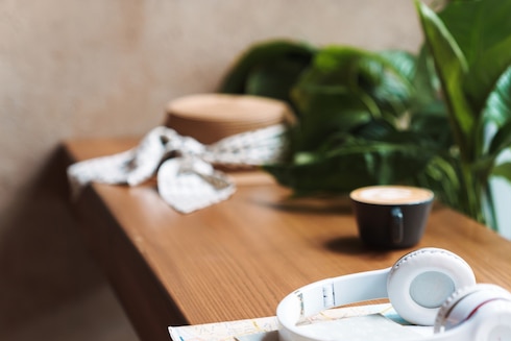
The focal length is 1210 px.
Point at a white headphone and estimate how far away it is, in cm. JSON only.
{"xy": [420, 302], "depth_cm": 101.6}
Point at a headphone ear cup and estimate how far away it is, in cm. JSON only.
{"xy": [486, 326], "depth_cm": 92.6}
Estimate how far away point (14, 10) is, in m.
1.612
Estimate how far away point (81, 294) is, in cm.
174.0
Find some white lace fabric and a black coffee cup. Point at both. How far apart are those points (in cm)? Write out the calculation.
White lace fabric: at (183, 164), depth: about 147.5 cm
Black coffee cup: at (391, 215), depth: about 121.0 cm
Offset in the image plane: about 24.8 cm
Depth offset = 147.5 - 121.0 = 26.5 cm
Total distance = sqrt(offset in the image plane^2 + depth offset^2) = sqrt(24.8^2 + 26.5^2) = 36.3 cm
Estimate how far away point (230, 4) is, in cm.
172.5
